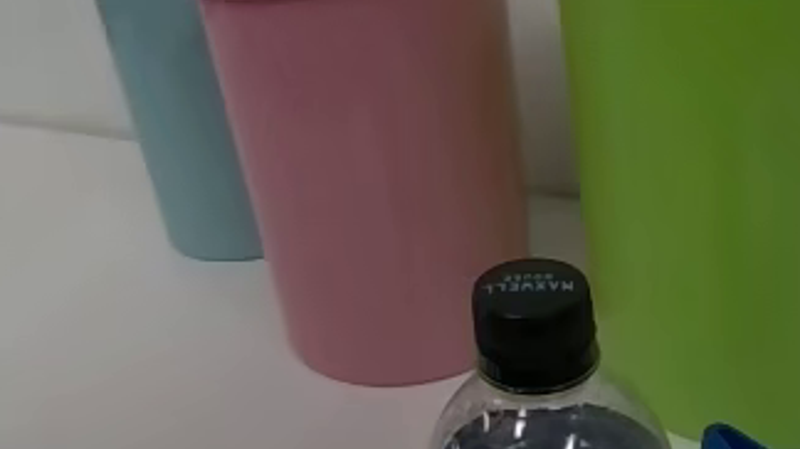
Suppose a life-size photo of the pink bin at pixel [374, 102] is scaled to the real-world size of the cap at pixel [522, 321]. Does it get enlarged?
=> no
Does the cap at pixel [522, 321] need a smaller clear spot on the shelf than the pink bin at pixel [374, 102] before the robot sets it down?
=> yes
